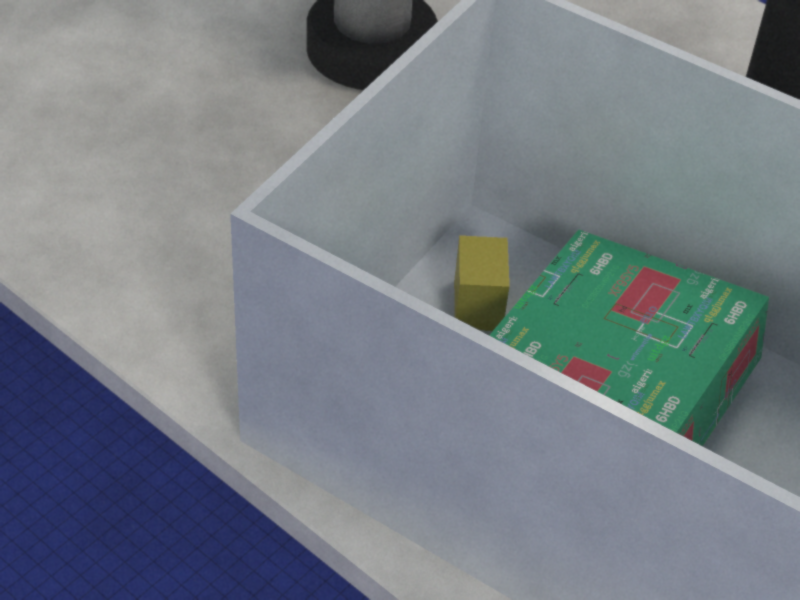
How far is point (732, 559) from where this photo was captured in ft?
2.736

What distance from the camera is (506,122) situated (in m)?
1.149

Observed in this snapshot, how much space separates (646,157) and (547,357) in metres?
0.168

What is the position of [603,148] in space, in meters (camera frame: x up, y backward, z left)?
(0.109, -1.110, -0.147)

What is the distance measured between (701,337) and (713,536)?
237mm

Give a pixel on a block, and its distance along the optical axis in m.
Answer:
(481, 281), 1.105 m

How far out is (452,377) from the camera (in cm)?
87.6

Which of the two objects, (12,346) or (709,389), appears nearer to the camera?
(709,389)

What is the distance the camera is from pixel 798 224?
105.1cm

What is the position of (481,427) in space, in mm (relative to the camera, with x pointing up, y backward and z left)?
(-74, -891, -47)

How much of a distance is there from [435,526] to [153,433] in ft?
3.059

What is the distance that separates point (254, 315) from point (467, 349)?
0.164 metres

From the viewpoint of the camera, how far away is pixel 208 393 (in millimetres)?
1090

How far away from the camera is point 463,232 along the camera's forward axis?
1207mm

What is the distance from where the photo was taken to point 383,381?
3.013ft

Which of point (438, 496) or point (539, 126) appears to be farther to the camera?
point (539, 126)

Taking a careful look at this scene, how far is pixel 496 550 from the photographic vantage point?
0.963 metres
